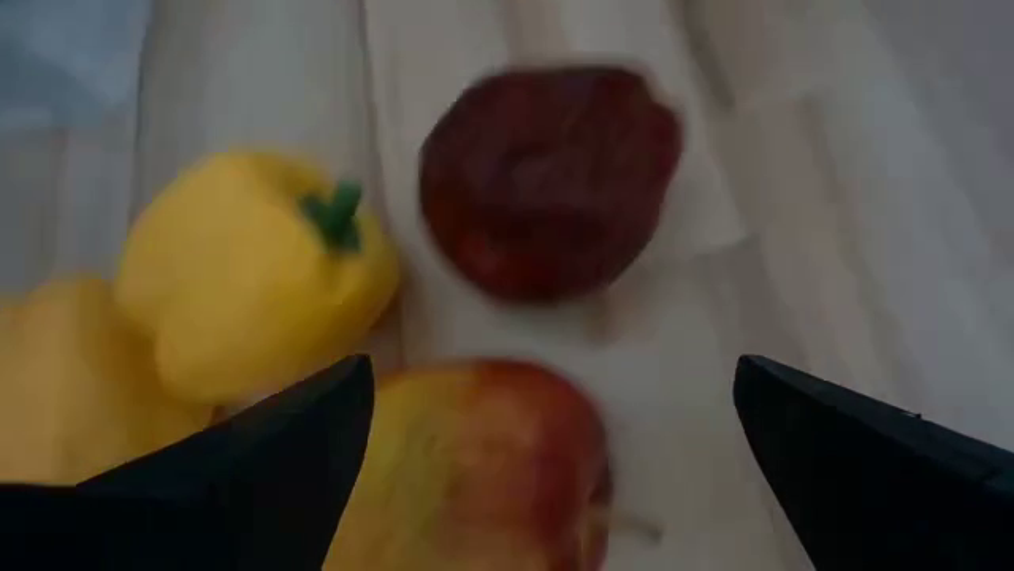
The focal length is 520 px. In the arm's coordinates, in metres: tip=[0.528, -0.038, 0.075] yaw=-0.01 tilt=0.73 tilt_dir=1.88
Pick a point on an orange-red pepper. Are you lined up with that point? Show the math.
Orange-red pepper: at (477, 467)
Where the gripper would land if lowered straight down: (578, 391)
Gap right in the image: about -0.020 m
Gap up in the image: about -0.018 m
Image right, in the arm's axes = (cos(yaw), sin(yaw)) = (cos(-0.01), sin(-0.01)) = (1.000, -0.010)
Image up, in the arm's axes = (-sin(yaw), cos(yaw)) = (0.010, 1.000)
Move = gap right * image right + gap up * image up = -0.020 * (1.000, -0.010) + (-0.018) * (0.010, 1.000) = (-0.020, -0.018) m
Target = tip + move = (0.528, -0.038) + (-0.020, -0.018) = (0.508, -0.056) m
Length of the move = sqrt((-0.020)^2 + (-0.018)^2) = 0.027 m
Lined up (within 0.02 m)? 0.027 >= 0.02, so no
